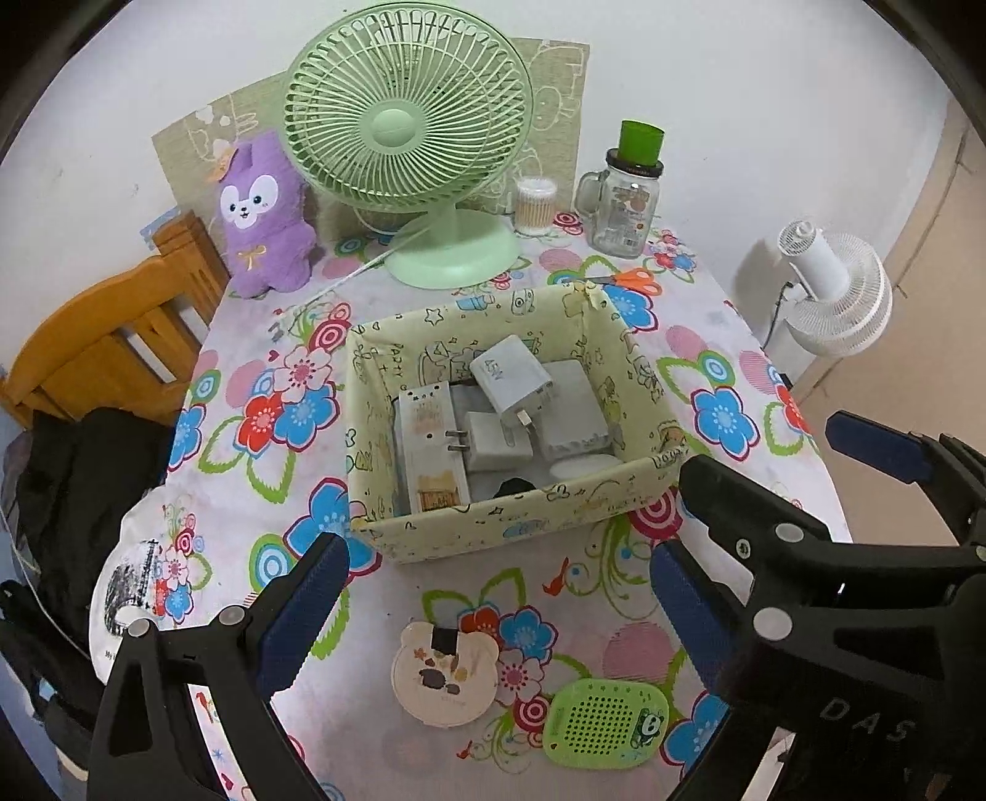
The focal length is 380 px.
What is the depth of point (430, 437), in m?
0.286
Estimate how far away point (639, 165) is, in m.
0.338
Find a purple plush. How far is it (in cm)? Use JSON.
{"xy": [262, 216], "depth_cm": 33.8}
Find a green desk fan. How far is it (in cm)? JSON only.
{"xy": [407, 124], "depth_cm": 21.0}
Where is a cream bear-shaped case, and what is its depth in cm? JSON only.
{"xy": [444, 675], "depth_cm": 21.7}
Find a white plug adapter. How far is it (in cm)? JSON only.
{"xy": [493, 447], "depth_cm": 27.1}
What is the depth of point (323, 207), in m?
0.434
